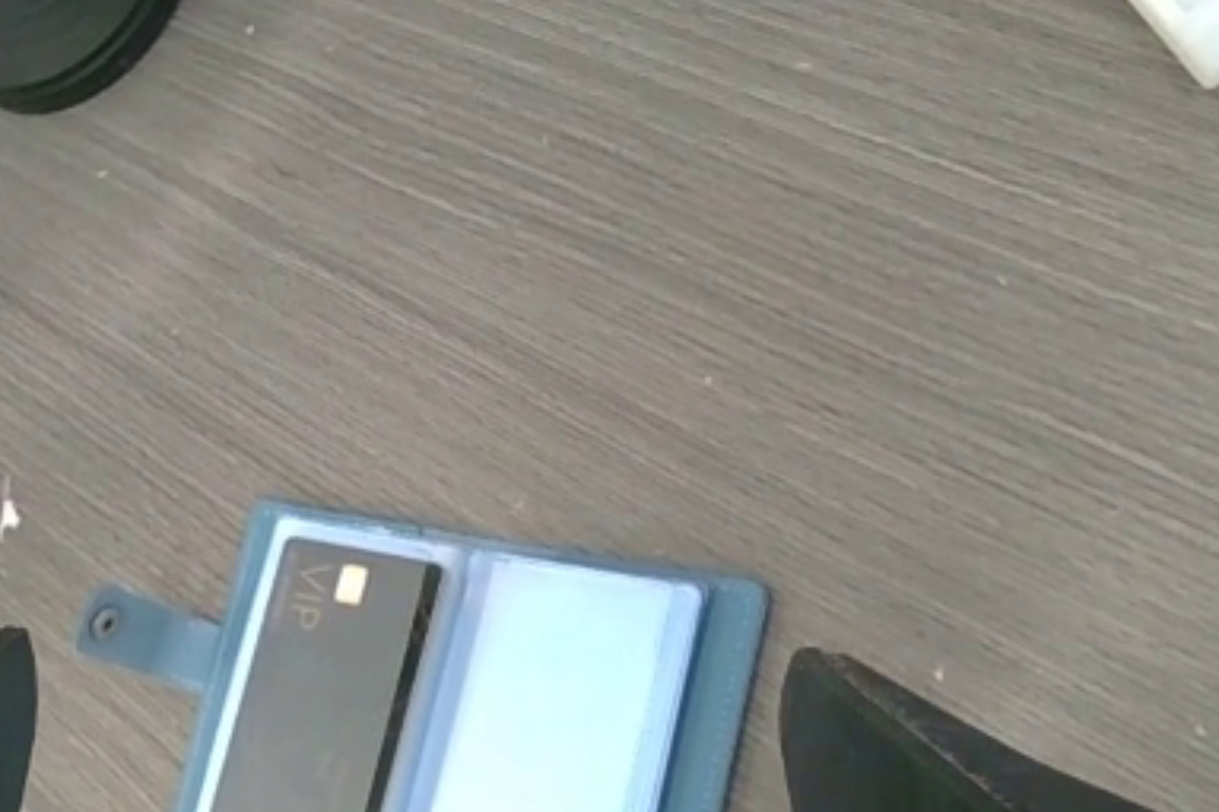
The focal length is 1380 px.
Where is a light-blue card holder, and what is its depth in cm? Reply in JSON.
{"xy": [576, 708], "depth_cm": 35.1}
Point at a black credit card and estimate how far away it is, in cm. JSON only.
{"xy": [325, 705], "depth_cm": 38.7}
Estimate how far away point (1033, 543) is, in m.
0.330
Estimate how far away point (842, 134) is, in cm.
37.7
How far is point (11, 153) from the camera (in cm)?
51.6
